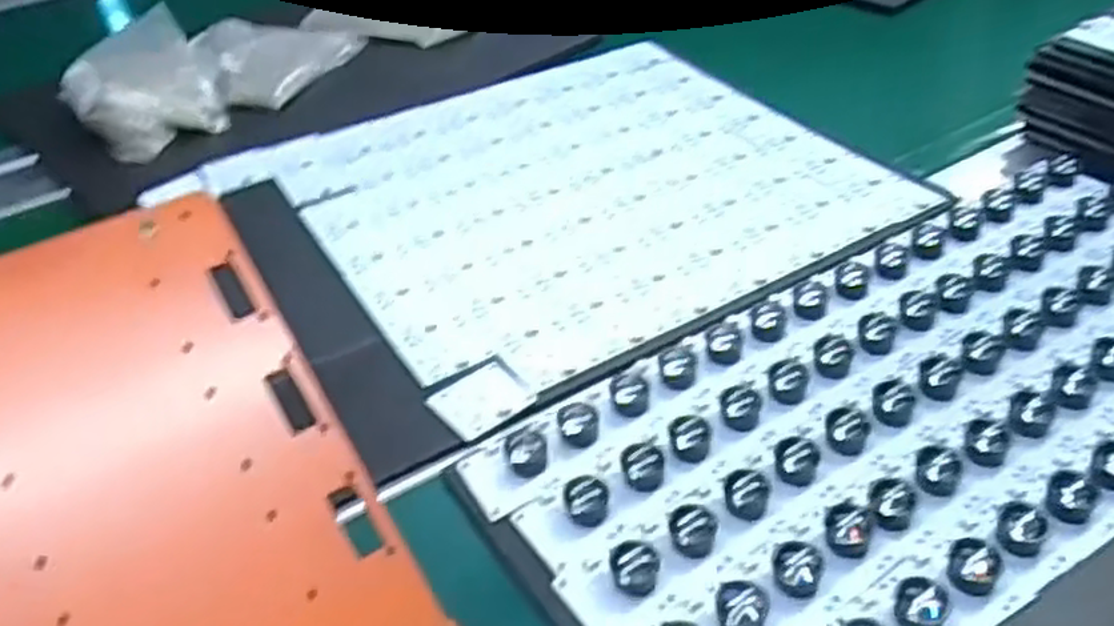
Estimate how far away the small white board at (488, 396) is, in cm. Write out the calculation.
Edge pixels: (426, 403), (536, 396)
Actual span ≈ 6.2 cm
Span in the image = √((536 − 426)² + (403 − 396)²) = 110 px
Focal length ≈ 930 px
Depth = focal length × actual span / span in the image = 930 × 6.2 / 110 = 52.4 cm
